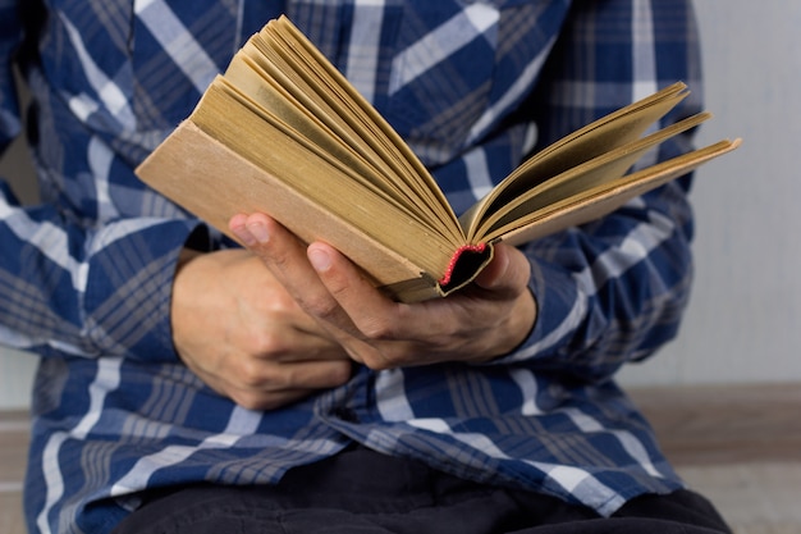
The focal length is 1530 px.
- the open book len: 0.260 meters
- depth to the open book: 0.680 meters
